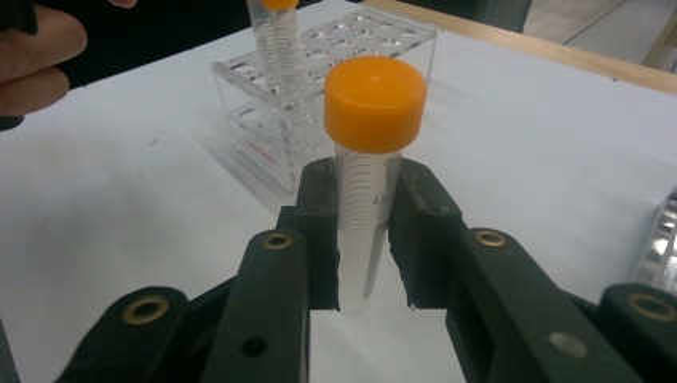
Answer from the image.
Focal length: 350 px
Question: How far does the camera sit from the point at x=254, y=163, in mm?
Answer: 276

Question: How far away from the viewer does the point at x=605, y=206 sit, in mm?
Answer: 231

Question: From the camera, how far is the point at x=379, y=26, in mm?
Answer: 285

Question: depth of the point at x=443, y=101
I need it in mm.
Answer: 328

